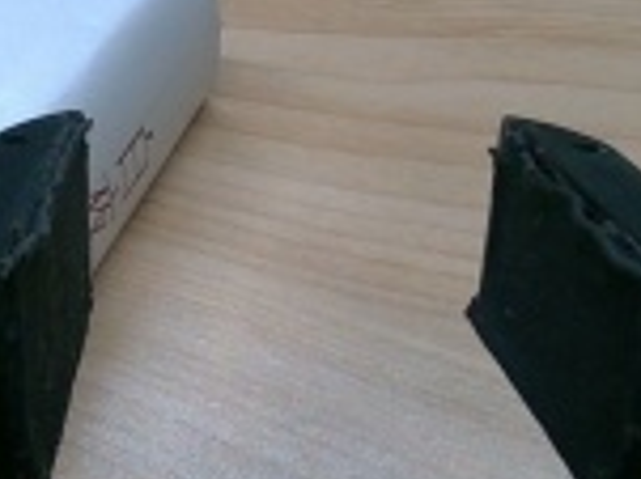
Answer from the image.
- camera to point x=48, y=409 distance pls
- About 81 mm from the camera.
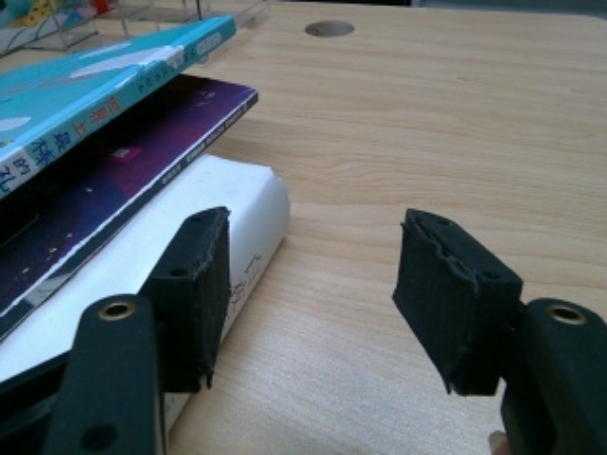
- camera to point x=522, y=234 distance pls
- About 197 mm from the camera.
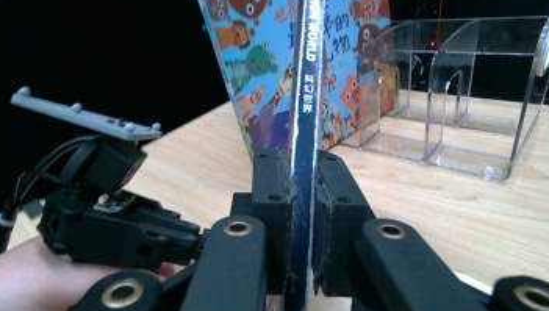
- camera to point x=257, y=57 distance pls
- About 355 mm from the camera.
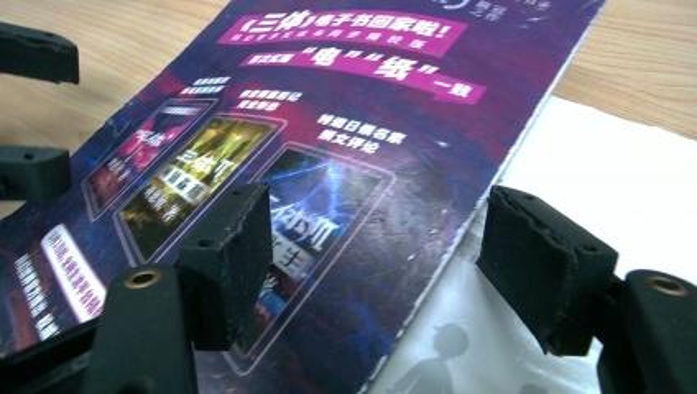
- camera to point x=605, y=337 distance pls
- About 67 mm from the camera.
